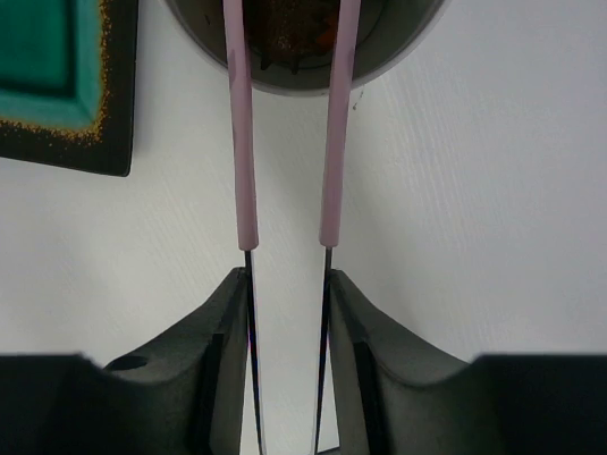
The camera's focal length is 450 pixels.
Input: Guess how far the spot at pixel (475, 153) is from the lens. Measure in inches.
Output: 12.4
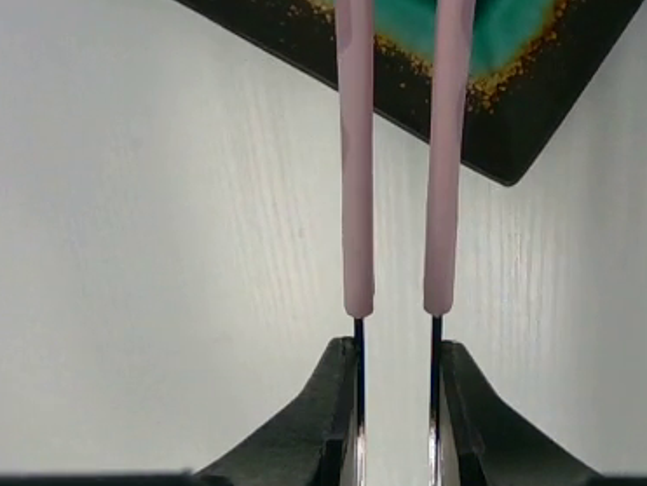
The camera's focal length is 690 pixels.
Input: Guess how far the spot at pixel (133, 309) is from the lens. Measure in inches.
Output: 13.4
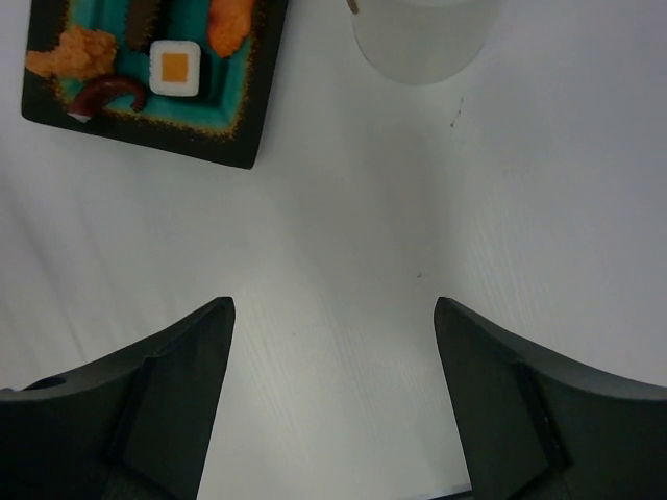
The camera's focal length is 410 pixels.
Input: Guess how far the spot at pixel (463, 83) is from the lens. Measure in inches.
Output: 12.3
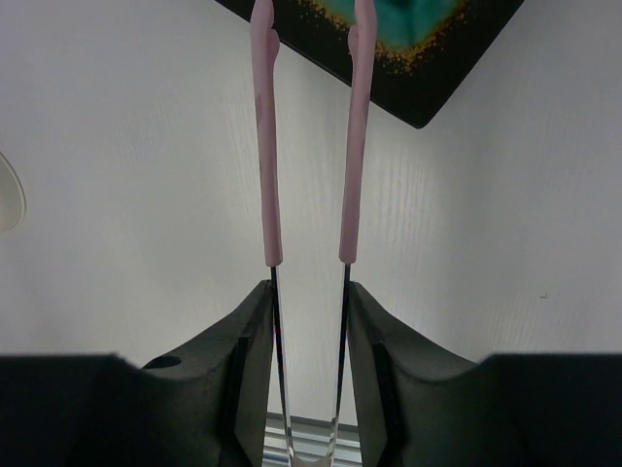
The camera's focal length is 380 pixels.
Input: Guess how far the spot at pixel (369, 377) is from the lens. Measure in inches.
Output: 3.3
